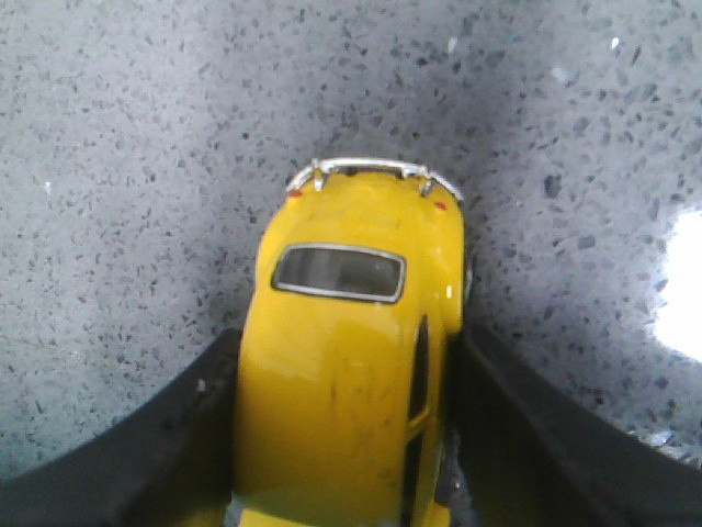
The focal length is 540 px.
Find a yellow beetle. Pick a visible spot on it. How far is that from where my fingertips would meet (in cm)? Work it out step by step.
Where the fingertips would meet: at (350, 395), depth ≈ 11.6 cm
Yellow beetle: at (354, 318), depth ≈ 9.2 cm
Ahead = object depth − fingertip depth = 9.2 − 11.6 = -2.4 cm
Right of the fingertips ≈ 0.1 cm
Down from the fingertips ≈ -2.0 cm
Straight-line distance = √(ahead² + right² + down²) = √((-2.4)² + 0.1² + (-2.0)²) = 3.1 cm
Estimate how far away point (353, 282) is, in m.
0.094
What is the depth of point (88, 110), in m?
0.152
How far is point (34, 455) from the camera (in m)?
0.169
